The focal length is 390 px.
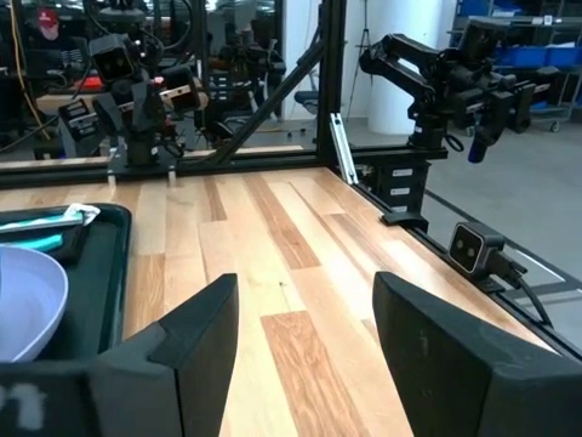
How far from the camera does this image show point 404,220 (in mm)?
558

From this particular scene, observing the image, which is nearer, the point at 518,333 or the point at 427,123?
the point at 518,333

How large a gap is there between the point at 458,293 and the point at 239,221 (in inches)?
11.68

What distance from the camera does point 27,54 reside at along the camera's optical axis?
3.231m

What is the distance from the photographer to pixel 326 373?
0.306 m

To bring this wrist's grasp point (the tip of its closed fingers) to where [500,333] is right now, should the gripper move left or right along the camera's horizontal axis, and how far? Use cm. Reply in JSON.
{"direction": "right", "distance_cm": 3.2}

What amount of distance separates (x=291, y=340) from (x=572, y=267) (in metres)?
2.425

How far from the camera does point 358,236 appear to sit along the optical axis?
1.729ft

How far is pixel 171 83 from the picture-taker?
549 mm

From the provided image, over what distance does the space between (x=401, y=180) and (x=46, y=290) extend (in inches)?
27.88

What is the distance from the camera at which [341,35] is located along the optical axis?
719mm

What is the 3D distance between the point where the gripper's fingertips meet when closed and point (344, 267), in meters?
0.347

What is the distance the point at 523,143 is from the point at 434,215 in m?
2.731

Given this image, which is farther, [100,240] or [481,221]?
[481,221]

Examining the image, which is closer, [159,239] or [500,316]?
[500,316]

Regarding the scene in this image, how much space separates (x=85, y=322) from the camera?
0.347 meters

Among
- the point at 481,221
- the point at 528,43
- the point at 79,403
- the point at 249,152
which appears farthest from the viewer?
the point at 528,43

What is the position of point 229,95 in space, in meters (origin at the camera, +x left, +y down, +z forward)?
(0.341, -0.682, 2.169)

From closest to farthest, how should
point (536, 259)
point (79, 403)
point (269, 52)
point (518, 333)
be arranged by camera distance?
1. point (79, 403)
2. point (518, 333)
3. point (269, 52)
4. point (536, 259)

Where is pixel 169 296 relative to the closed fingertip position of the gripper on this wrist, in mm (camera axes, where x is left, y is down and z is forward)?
(129, 59, 282)

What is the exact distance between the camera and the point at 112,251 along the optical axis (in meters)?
0.465

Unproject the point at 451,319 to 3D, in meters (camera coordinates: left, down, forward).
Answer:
(-0.031, 0.020, 0.076)

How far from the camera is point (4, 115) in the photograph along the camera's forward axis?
3337 mm

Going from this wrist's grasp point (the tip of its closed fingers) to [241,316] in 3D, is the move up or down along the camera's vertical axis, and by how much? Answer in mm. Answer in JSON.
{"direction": "down", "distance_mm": 72}

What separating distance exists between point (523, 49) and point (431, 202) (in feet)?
10.617

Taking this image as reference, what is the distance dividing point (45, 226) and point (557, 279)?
7.754ft

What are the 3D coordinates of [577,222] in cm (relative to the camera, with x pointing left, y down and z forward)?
(-195.5, 3.0, 274.0)
